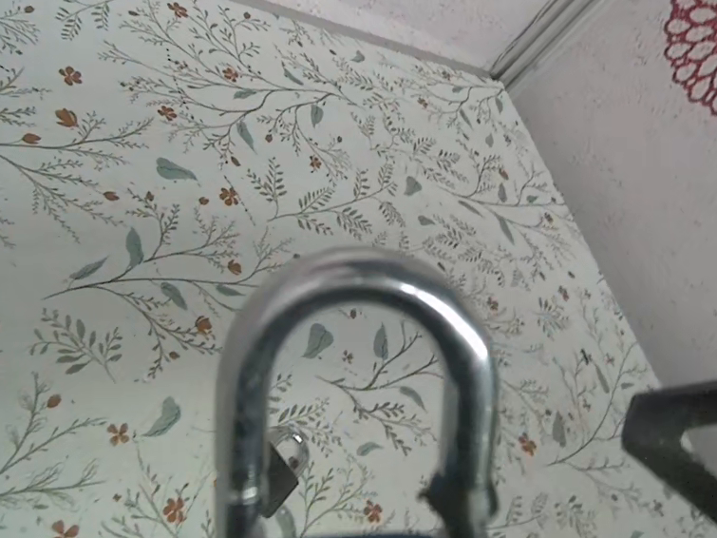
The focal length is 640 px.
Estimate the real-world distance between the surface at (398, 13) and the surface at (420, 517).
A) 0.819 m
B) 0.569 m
B)

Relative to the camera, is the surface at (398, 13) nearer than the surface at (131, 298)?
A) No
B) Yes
A)

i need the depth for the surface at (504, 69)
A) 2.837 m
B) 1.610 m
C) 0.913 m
C)

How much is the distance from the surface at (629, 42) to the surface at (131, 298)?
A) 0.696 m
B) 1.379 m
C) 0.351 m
A)

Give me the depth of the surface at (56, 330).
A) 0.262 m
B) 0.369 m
B)

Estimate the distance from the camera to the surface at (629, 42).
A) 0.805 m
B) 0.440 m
A)

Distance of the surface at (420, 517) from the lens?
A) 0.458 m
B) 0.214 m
A)

